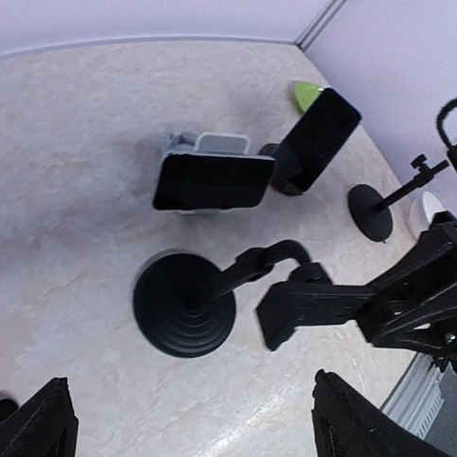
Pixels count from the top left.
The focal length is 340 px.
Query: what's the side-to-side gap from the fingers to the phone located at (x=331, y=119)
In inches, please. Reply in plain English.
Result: From here, 7.7 inches to the right.
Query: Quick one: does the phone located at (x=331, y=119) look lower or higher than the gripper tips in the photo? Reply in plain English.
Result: In the photo, the phone located at (x=331, y=119) appears higher than the gripper tips.
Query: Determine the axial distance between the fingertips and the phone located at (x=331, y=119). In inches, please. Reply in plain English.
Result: Looks like 14.9 inches.
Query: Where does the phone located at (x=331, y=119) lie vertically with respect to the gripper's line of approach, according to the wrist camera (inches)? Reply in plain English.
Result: Around 1.5 inches up, I think.
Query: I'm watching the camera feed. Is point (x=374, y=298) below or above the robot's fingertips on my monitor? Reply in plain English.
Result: Point (x=374, y=298) appears above the robot's fingertips in the frame.
